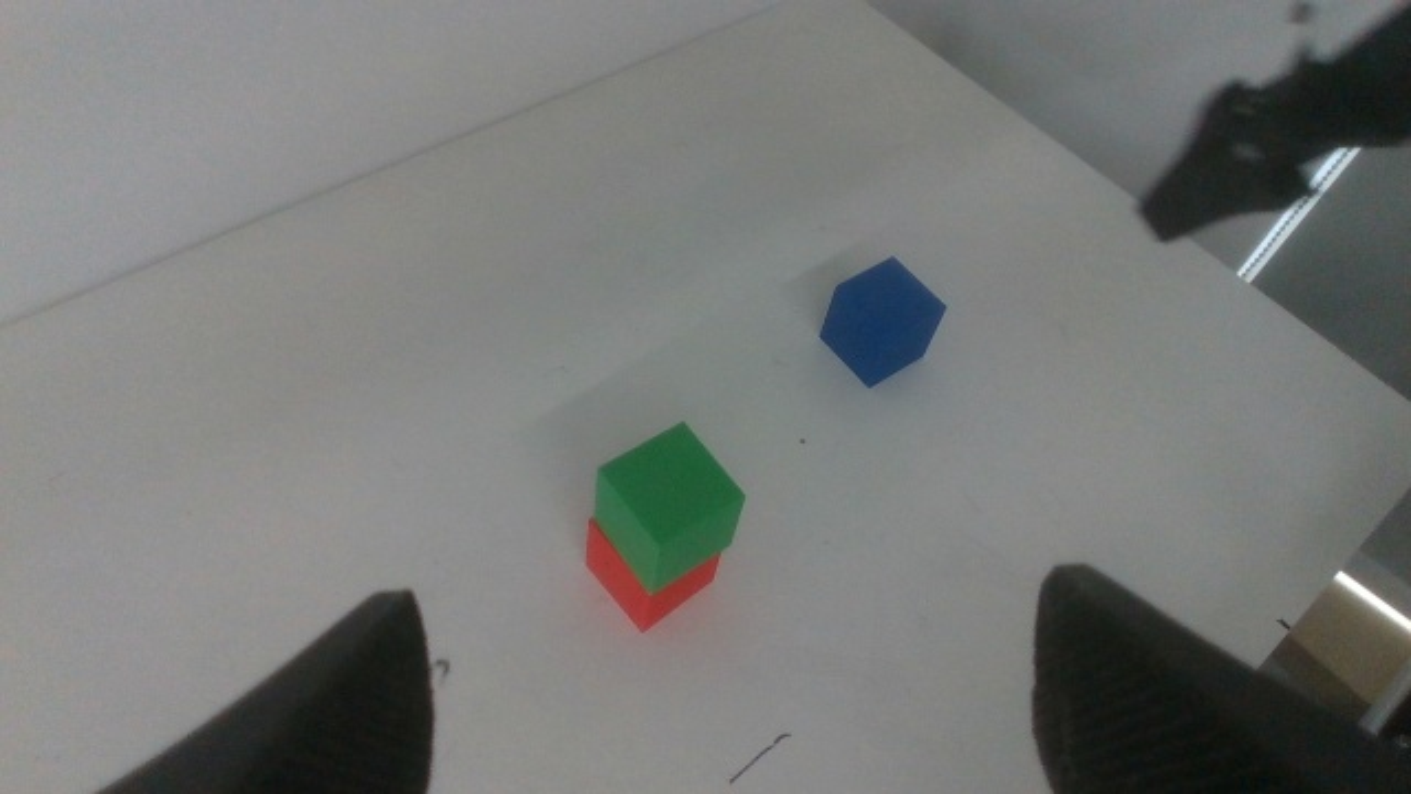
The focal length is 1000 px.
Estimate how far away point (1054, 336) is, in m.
0.70
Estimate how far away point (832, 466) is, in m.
0.61
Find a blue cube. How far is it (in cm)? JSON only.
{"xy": [885, 309], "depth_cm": 61.6}
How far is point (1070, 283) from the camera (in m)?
0.74
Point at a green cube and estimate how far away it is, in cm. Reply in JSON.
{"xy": [669, 495], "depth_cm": 44.8}
